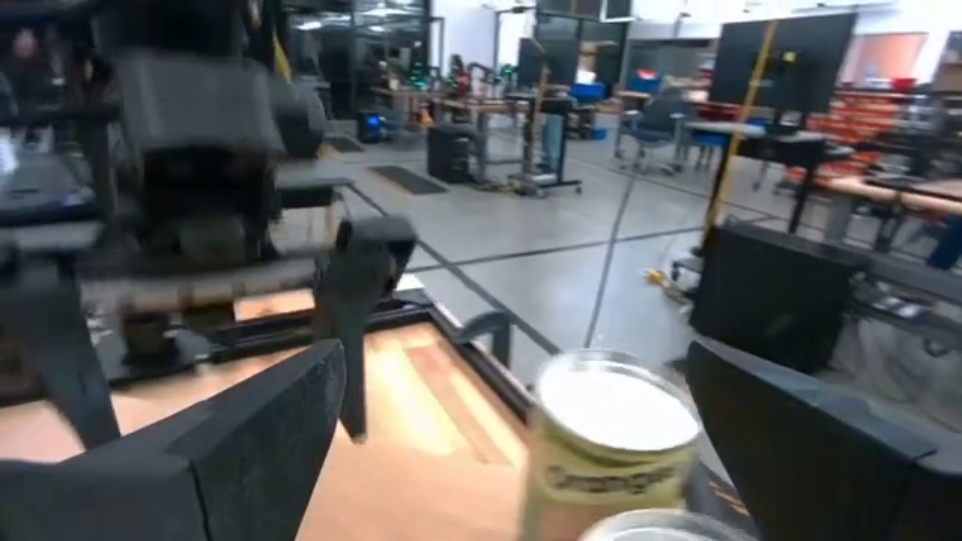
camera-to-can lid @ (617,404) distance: 20.0 centimetres
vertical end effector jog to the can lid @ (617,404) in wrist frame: down by 6.6 centimetres
